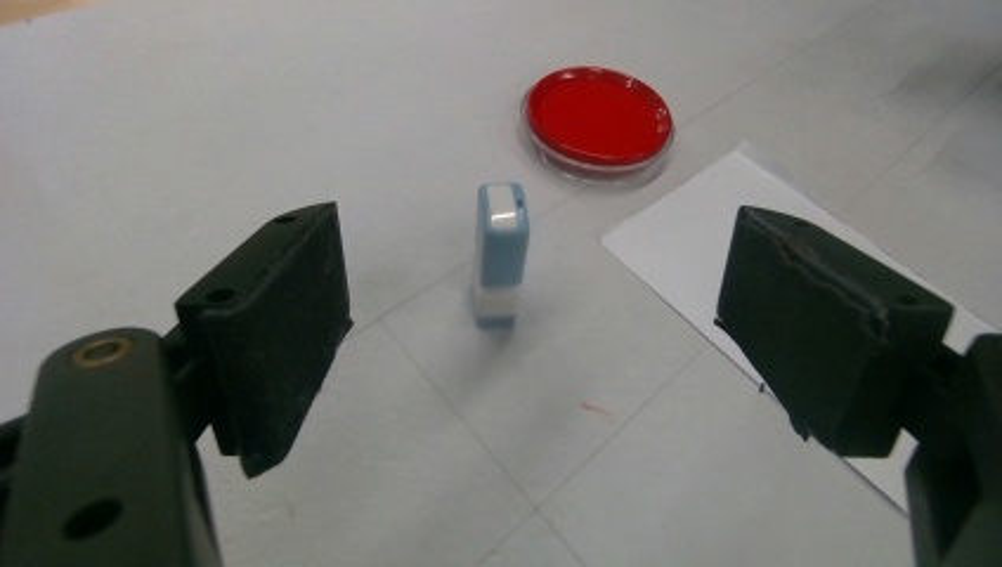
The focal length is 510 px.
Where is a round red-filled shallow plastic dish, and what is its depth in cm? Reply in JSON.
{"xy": [599, 126], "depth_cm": 25.9}
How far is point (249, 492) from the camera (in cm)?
16.3
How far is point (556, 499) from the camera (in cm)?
17.0
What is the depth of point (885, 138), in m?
0.292
